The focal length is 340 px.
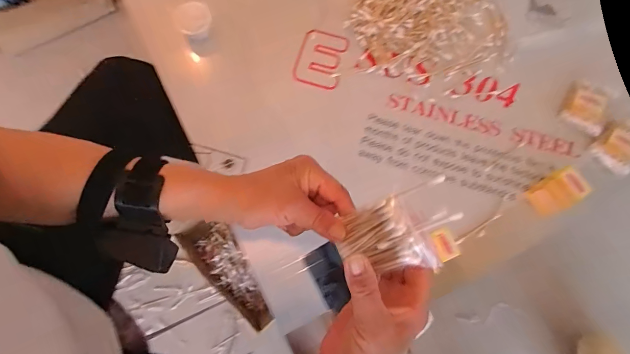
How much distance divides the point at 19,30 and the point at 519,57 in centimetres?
128.1

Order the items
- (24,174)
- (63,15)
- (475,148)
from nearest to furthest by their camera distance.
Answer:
(24,174)
(475,148)
(63,15)

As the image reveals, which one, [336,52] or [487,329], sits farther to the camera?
[487,329]

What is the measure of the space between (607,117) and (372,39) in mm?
347

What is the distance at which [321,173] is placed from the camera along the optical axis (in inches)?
12.03

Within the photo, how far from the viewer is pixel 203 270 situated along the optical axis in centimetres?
85.8

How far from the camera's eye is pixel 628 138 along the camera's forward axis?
0.464 metres

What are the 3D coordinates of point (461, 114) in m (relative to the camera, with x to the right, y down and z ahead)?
(0.214, -0.092, 0.490)

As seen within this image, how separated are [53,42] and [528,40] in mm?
1228

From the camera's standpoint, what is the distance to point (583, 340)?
2.671 ft

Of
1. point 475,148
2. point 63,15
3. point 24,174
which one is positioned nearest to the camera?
point 24,174

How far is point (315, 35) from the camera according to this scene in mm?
512

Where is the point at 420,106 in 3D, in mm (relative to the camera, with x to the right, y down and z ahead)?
(154, -103, 493)

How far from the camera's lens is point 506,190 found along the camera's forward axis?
464 mm

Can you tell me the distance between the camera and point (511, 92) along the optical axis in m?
0.498

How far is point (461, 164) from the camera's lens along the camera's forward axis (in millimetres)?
473

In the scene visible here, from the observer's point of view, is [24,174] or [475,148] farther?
[475,148]

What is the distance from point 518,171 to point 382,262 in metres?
0.318

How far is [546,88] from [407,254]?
1.341 feet

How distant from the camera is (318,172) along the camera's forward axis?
1.000 ft

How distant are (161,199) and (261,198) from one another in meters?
0.088

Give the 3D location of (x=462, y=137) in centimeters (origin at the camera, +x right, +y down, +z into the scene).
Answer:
(21.1, -5.6, 48.2)

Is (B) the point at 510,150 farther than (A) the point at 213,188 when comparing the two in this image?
Yes
